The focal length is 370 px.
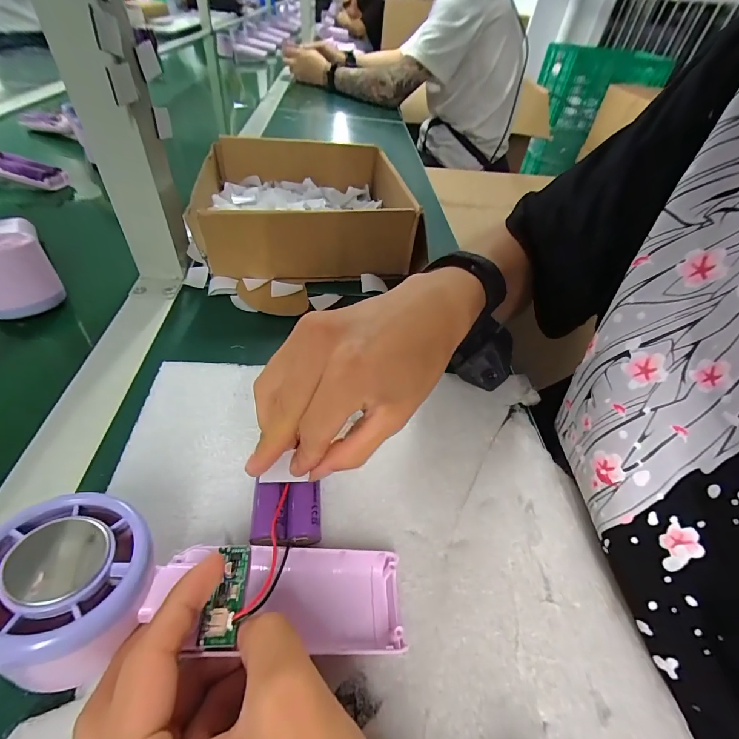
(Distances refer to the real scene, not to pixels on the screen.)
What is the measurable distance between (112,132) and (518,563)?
39.9 centimetres

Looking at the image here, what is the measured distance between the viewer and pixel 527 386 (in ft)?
0.99

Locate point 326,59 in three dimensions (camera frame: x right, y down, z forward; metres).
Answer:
(-0.118, -0.842, 1.019)

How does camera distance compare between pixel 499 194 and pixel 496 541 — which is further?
pixel 499 194

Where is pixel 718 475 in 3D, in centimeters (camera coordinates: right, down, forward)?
(16.2, 4.9, 17.4)

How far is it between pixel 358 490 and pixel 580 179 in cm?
27.5

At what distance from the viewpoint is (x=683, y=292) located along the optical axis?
0.19 meters

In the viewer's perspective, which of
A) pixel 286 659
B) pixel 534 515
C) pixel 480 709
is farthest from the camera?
pixel 534 515

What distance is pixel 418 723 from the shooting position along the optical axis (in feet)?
0.52

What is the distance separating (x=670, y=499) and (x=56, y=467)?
33.8 cm

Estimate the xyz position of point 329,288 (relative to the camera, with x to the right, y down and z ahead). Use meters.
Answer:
(-0.041, -0.082, 0.381)

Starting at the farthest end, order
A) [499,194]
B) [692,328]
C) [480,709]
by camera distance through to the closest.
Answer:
[499,194] → [692,328] → [480,709]

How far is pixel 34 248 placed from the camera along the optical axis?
0.30 m

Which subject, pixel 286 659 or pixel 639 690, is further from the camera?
pixel 639 690

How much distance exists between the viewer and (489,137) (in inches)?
43.53

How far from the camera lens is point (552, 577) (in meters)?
0.20

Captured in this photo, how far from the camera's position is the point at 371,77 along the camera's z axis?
94.5cm

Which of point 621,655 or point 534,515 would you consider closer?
point 621,655

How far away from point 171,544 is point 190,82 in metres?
2.12

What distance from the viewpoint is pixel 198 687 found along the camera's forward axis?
0.15 m

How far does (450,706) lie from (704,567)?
13.3 centimetres

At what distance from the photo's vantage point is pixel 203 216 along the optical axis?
0.32 meters

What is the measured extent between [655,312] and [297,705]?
0.23 metres
